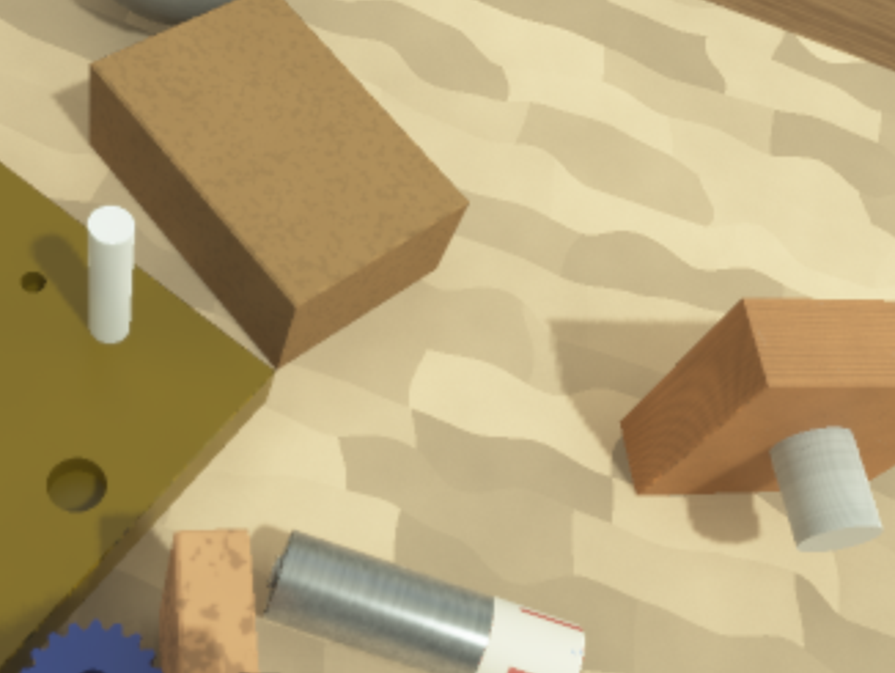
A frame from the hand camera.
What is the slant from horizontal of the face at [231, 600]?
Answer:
0°.
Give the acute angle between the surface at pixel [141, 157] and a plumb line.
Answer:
0°.
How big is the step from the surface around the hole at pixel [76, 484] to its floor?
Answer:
0.8 centimetres.
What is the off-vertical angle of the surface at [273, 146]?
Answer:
90°.
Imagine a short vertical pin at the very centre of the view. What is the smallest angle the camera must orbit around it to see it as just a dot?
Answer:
34°.
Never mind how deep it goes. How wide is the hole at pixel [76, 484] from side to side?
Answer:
1.3 centimetres.
